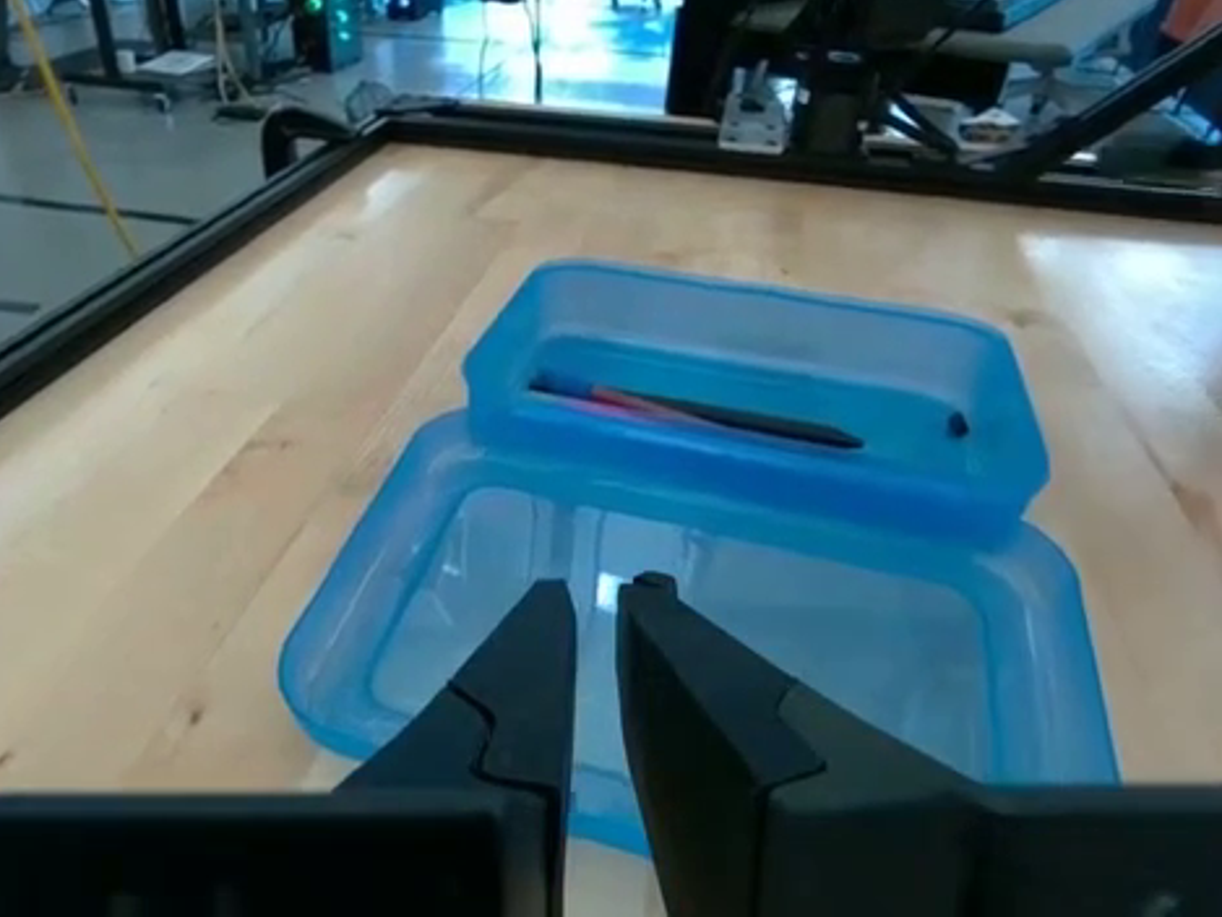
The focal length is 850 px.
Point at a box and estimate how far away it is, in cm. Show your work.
Position in the image: (707, 530)
Opposite edges: (305, 604), (1039, 490)
Size in the image = √((1039 − 305)² + (604 − 490)²) = 743 px
True size ≈ 24.4 cm
Depth = focal length × true size ÷ size in the image = 850 × 24.4 ÷ 743 = 27.9 cm
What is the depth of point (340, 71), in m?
3.815
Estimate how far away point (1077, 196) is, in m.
0.624
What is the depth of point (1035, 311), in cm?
48.5
